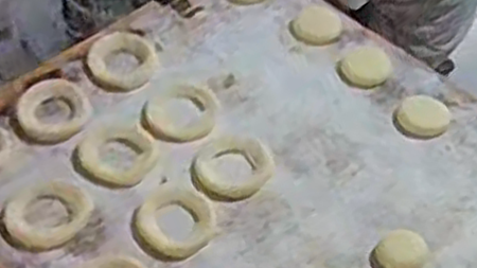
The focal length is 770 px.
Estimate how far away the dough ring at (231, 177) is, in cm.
65.3
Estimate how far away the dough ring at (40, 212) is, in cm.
61.6
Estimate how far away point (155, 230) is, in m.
0.60
